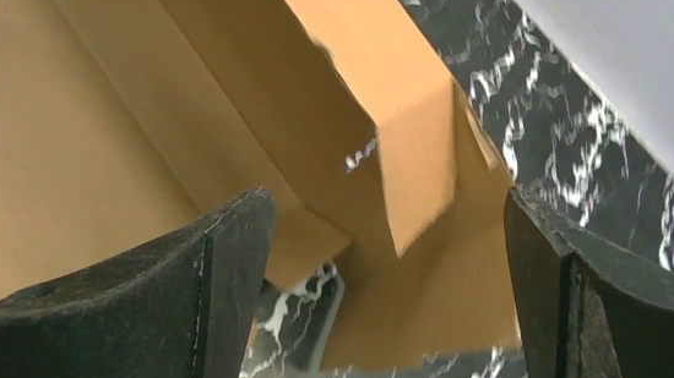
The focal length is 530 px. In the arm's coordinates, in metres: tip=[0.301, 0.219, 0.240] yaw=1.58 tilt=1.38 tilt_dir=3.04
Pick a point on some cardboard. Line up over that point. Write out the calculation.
Cardboard: pixel (162, 48)
Spot straight below the gripper: (211, 311)
Gap right in the picture: about -0.061 m
Gap up in the picture: about 0.169 m
Picture right, in the arm's axes = (cos(yaw), sin(yaw)) = (cos(1.58), sin(1.58)) = (-0.009, 1.000)
Picture up, in the arm's axes = (-sin(yaw), cos(yaw)) = (-1.000, -0.009)
Move = gap right * picture right + gap up * picture up = -0.061 * (-0.009, 1.000) + 0.169 * (-1.000, -0.009) = (-0.168, -0.063) m
New position = tip + move = (0.301, 0.219) + (-0.168, -0.063) = (0.133, 0.156) m
Length of the move = sqrt((-0.168)^2 + (-0.063)^2) = 0.179 m
Lined up before moving (within 0.02 m)? 0.179 >= 0.02, so no
